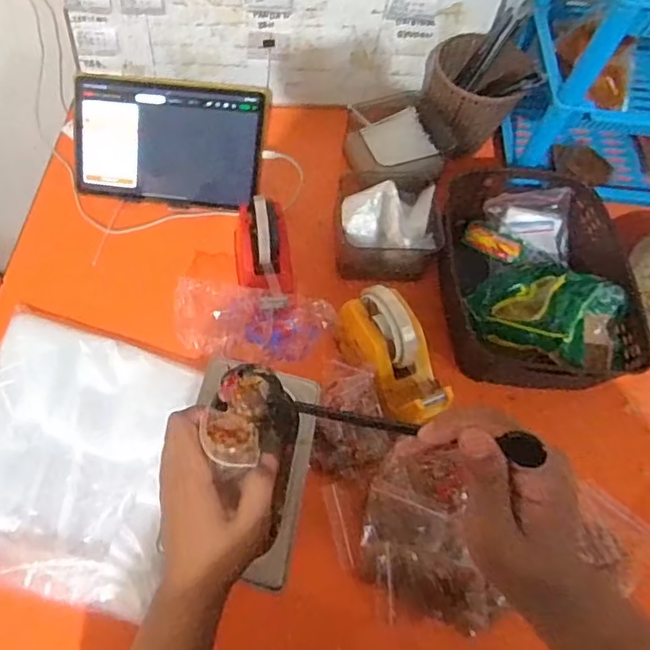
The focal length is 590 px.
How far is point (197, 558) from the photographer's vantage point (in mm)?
434

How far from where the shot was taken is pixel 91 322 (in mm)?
701

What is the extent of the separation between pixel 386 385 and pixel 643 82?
0.527 metres

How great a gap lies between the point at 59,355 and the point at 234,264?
0.244 meters

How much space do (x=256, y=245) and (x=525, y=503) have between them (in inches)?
16.44

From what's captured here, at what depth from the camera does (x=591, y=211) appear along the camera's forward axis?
0.761 metres

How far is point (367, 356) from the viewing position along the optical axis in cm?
66.5

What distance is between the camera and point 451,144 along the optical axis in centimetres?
79.4

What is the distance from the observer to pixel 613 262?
761 millimetres

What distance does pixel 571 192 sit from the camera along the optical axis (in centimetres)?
76.6

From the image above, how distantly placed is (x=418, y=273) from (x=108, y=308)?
38.3 cm

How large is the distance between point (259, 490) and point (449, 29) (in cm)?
65.5

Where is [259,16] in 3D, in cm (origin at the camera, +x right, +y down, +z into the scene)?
(-8.8, -42.2, 73.9)

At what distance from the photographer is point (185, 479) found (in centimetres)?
44.6

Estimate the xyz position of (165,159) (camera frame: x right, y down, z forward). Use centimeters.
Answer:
(-21.6, -22.2, 74.5)

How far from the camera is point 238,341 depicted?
68.5 cm

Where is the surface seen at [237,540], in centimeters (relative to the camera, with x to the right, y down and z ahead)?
(-6.6, 14.3, 43.9)

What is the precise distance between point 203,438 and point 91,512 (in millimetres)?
243
